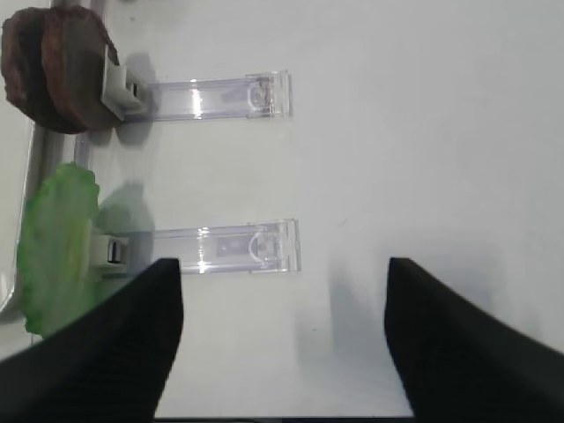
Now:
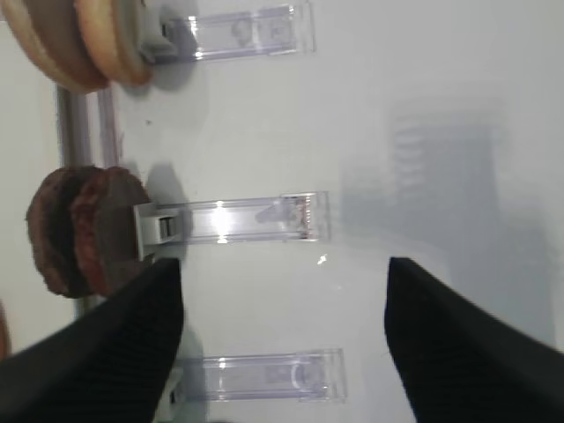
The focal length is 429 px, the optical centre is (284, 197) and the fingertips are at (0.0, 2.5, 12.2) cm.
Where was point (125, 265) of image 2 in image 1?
[86, 91]
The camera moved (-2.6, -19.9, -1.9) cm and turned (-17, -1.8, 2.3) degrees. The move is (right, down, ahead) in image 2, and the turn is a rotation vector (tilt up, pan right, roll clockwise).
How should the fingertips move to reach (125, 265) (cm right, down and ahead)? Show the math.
Same point in image 1: (86, 91)
Lens distortion: small
With the camera's turn undone = (86, 91) rotated by (17, 1.8, -2.3) degrees = (71, -47)
Shift in y = -47 - 265 = -312 px
Pixels from centre = -47 - 197 = -244 px
Depth = (focal length * move down - pixels from centre * move ahead) / shift = (429 * (-19.9) - (-244) * (-1.9)) / (-312) = (-8537.1 - 463.6) / (-312) = -9000.7 / (-312) = 28.8 cm
Right of the camera = (x - centre x) * depth / focal length = (125 - 284) * 28.8 / 429 = -10.7 cm
Down from the camera = (y - centre y) * depth / focal length = (265 - 197) * 28.8 / 429 = 4.6 cm
From the fingertips = (right, down, depth) - fingertips = (-10.7, 4.6, 28.8) - (0.0, 2.5, 12.2) = (-10.7, 2.1, 16.6) cm
Is that point where the fingertips would close? no
